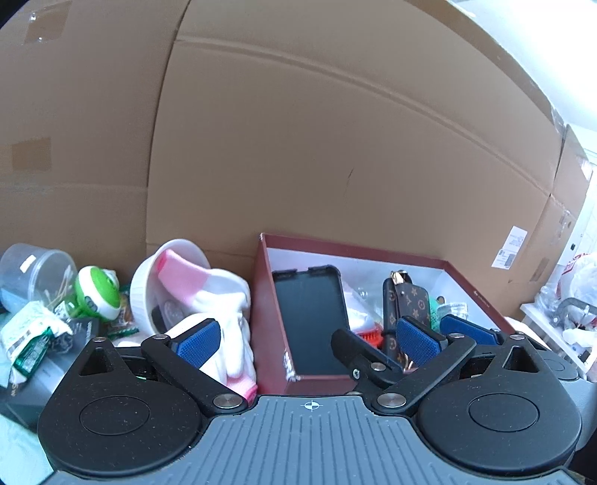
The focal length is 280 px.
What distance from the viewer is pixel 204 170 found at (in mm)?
256

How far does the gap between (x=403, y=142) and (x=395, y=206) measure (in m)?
0.080

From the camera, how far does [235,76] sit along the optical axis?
0.217 m

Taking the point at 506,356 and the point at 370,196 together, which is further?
the point at 370,196

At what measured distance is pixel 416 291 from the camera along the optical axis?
0.315 metres

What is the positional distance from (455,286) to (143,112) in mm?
448

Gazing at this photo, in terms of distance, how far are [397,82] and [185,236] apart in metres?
0.287

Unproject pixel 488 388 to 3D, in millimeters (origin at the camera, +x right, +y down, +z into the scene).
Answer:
(48, 36, 56)

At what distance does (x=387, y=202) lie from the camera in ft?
1.064

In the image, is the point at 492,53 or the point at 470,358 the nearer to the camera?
the point at 470,358

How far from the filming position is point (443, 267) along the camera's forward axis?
39.5 cm

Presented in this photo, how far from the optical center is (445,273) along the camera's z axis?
0.392 m

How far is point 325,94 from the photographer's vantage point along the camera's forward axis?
0.803ft

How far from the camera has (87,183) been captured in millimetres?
221

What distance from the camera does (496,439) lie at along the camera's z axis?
0.129 ft

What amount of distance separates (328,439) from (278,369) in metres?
0.136

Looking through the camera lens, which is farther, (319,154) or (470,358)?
(319,154)

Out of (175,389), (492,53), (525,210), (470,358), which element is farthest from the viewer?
(525,210)

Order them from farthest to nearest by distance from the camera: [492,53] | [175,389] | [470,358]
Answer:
1. [492,53]
2. [470,358]
3. [175,389]

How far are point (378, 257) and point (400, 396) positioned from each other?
304 millimetres

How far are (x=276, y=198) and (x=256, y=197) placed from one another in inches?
0.83

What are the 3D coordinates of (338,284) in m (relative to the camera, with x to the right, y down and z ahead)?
(0.027, 0.029, 0.262)

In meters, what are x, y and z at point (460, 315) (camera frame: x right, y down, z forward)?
(0.174, 0.072, 0.282)
